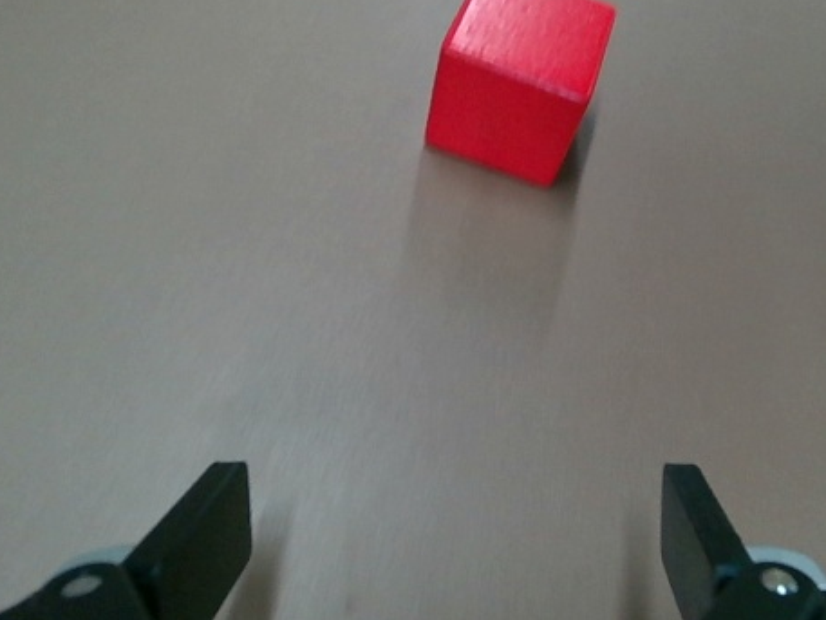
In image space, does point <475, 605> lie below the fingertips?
yes
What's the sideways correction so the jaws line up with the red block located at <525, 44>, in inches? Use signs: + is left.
-0.7
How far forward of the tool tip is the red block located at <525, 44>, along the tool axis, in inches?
2.8
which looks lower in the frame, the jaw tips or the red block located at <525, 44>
the jaw tips
